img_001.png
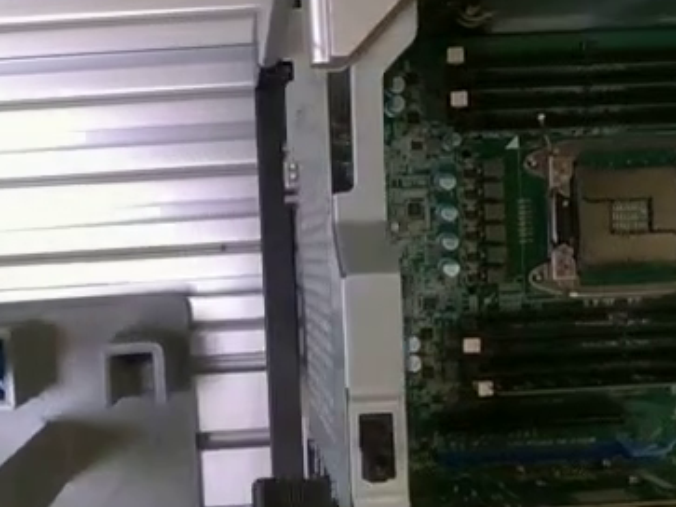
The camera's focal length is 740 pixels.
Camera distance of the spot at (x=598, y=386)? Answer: I'd estimate 37 cm.
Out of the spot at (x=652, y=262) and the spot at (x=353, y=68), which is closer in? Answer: It looks like the spot at (x=353, y=68) is nearer.
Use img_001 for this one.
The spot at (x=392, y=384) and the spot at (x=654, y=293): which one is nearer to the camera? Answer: The spot at (x=392, y=384) is the nearer one.
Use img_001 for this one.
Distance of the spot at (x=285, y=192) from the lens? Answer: The camera is 35 cm from the spot at (x=285, y=192).
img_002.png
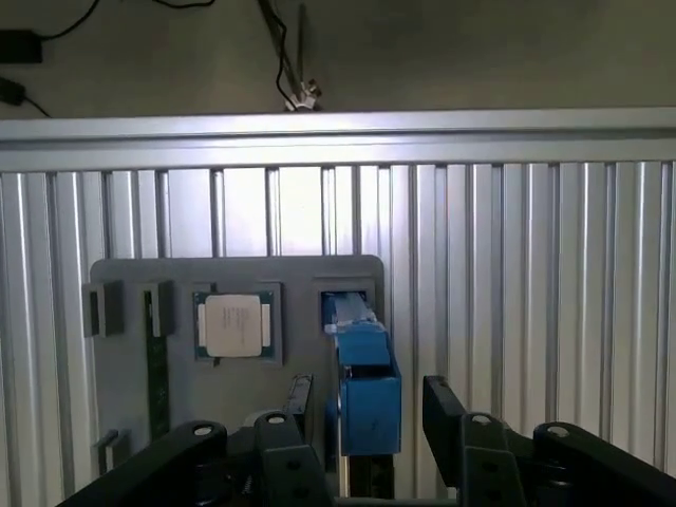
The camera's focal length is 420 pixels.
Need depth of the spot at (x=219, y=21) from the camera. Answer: Looks like 109 cm.
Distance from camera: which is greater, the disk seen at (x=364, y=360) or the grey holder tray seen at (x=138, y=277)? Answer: The grey holder tray is the more distant one.
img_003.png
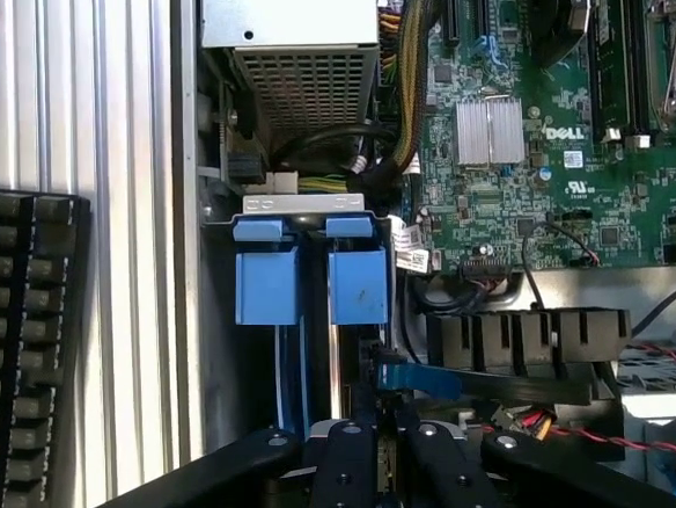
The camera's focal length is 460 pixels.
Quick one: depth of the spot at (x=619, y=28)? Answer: About 29 cm from the camera.
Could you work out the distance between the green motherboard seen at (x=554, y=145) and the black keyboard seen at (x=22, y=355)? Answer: Around 37 cm.
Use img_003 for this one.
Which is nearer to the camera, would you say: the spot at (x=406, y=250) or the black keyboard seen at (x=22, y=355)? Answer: Looks like the spot at (x=406, y=250).
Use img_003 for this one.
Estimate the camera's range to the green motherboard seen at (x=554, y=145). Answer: It's 31 cm away.
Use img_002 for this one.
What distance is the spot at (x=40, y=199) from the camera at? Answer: Close to 29 cm.
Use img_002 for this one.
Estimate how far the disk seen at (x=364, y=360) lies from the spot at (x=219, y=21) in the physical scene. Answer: Close to 120 cm.
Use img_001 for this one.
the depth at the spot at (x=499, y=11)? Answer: That's 35 cm.
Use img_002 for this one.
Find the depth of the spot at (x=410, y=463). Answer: It's about 30 cm away.
